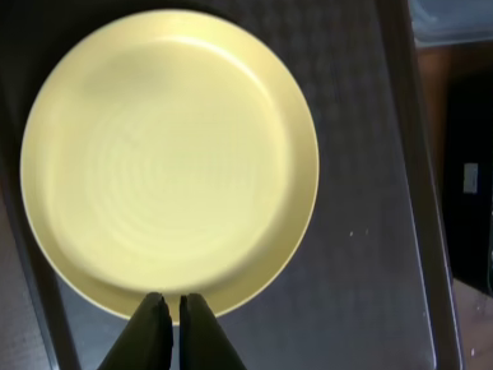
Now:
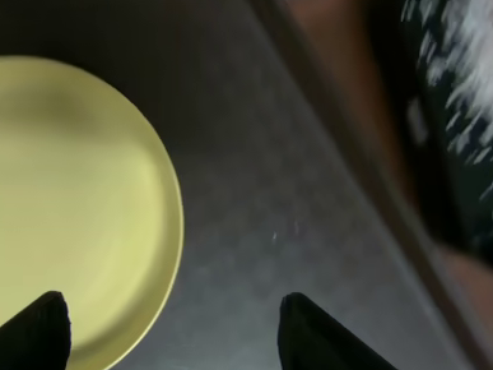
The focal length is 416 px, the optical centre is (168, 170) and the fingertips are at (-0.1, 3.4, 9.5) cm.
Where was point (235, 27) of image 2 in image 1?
[372, 58]
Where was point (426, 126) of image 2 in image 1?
[476, 185]
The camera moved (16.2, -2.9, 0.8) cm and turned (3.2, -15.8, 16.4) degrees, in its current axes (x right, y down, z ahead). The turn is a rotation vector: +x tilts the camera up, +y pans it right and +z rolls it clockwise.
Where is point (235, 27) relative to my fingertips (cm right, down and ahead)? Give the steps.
Match in image 1: (372, 58)
Lens distortion: small
Without the rotation = (372, 58) rotated by (-3.2, 15.8, -16.4) degrees = (486, -16)
Disparity in x = 486 − 235 = 251 px
Pixels from centre = 486 − 168 = 318 px
Depth = (focal length × move right − pixels from centre × move ahead) ÷ disparity = (416 × 16.2 − 318 × 0.8) ÷ 251 = (6739.2 − 254.4) ÷ 251 = 6484.8 ÷ 251 = 25.8 cm
Right of the camera = (x − centre x) × depth ÷ focal length = (235 − 168) × 25.8 ÷ 416 = 4.2 cm
Down from the camera = (y − centre y) × depth ÷ focal length = (27 − 170) × 25.8 ÷ 416 = -8.9 cm
Offset = (right, down, depth) − fingertips = (4.2, -8.9, 25.8) − (-0.1, 3.4, 9.5) = (4.3, -12.3, 16.3) cm
Is that point where the fingertips would close? no
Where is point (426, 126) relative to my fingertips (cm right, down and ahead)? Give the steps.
Match in image 1: (476, 185)
Lens distortion: small
Without the rotation = (476, 185) rotated by (-3.2, 15.8, -16.4) degrees = (695, 82)
Disparity in x = 695 − 426 = 269 px
Pixels from centre = 695 − 168 = 527 px
Depth = (focal length × move right − pixels from centre × move ahead) ÷ disparity = (416 × 16.2 − 527 × 0.8) ÷ 269 = (6739.2 − 421.6) ÷ 269 = 6317.6 ÷ 269 = 23.5 cm
Right of the camera = (x − centre x) × depth ÷ focal length = (426 − 168) × 23.5 ÷ 416 = 14.6 cm
Down from the camera = (y − centre y) × depth ÷ focal length = (126 − 170) × 23.5 ÷ 416 = -2.5 cm
Offset = (right, down, depth) − fingertips = (14.6, -2.5, 23.5) − (-0.1, 3.4, 9.5) = (14.7, -5.9, 14.0) cm
Is that point where the fingertips would close? no
